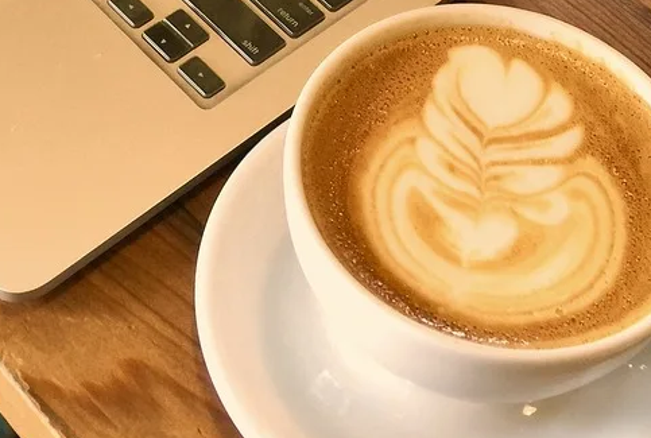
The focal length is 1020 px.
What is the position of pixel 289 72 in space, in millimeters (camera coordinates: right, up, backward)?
(-16, 63, -435)

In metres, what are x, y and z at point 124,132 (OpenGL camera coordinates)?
(-0.08, 0.03, -0.41)

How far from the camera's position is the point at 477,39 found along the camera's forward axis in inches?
15.3

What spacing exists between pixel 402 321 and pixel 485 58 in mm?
127

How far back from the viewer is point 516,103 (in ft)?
1.25

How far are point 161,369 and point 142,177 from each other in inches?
3.0

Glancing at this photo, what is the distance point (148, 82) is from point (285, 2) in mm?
74

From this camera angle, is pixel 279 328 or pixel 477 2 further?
pixel 477 2

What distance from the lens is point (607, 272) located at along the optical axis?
1.13 feet

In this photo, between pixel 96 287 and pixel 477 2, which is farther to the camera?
pixel 477 2

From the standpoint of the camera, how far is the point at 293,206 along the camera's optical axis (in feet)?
1.08

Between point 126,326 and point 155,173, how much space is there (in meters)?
0.06

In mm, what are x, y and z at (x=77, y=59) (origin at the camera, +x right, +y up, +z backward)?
(-105, 67, -428)

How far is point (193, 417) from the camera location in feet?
1.22

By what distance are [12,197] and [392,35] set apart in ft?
0.51

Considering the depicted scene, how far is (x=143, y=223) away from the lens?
41 centimetres

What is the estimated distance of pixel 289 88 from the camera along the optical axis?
43 cm

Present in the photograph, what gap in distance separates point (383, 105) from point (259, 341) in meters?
0.10

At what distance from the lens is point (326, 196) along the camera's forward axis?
35cm

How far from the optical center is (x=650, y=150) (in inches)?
14.3
